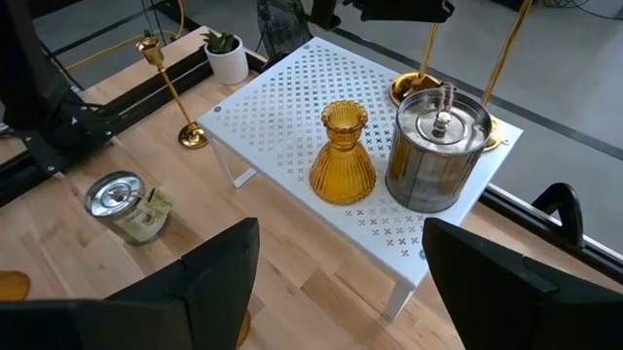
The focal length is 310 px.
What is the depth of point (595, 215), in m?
1.398
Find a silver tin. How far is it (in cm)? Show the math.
Location: (433, 157)
Opposite edges: (392, 144), (477, 159)
Apparent size = sqrt((477 - 392)^2 + (159 - 144)^2) = 86 px
Physical size: about 6.9 cm
Depth = focal length * physical size / apparent size = 310 * 6.9 / 86 = 24.9 cm
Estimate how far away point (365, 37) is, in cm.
233.3
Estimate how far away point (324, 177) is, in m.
0.310
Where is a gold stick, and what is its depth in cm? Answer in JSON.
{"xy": [520, 17], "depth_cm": 25.3}
